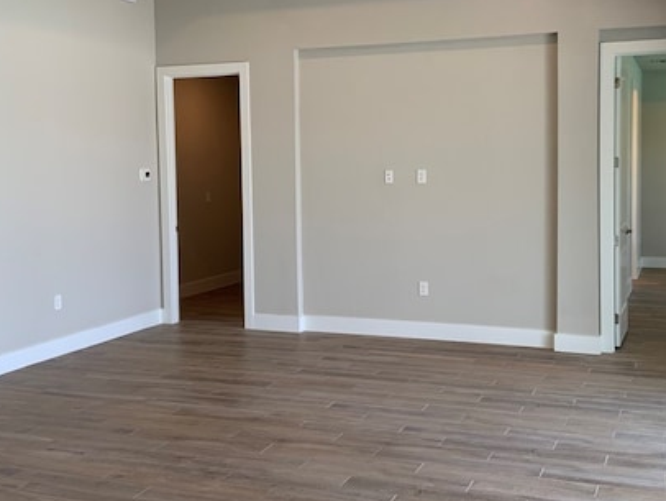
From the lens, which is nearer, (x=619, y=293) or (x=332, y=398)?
(x=332, y=398)

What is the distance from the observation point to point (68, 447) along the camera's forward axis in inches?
169

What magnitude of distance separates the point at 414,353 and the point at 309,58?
102 inches

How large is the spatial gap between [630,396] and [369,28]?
11.1 feet

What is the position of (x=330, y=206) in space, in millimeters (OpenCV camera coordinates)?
(-20, -377, 6841)

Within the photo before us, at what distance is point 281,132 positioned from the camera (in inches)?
270

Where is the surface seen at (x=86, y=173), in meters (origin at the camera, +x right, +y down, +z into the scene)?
(-1.96, -0.62, 6.47)

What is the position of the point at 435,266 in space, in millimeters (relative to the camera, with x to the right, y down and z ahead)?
(830, 130, 6543)

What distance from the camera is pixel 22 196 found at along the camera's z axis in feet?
19.2

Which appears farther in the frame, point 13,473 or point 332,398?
point 332,398

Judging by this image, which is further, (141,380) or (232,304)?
(232,304)

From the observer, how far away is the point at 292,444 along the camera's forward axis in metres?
4.26

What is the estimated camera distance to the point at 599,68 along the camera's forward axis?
19.0ft

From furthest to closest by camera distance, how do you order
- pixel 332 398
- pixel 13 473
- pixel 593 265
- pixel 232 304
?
1. pixel 232 304
2. pixel 593 265
3. pixel 332 398
4. pixel 13 473

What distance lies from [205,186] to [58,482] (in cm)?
558

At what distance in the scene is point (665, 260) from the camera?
10727 mm

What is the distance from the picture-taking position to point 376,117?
259 inches

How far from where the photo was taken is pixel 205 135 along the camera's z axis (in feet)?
29.8

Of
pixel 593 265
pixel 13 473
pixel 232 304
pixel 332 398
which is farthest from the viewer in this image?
pixel 232 304

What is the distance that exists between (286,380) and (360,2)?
3.05m

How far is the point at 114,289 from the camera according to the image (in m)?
6.87

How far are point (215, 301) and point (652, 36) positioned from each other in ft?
16.5

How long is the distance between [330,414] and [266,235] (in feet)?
8.48
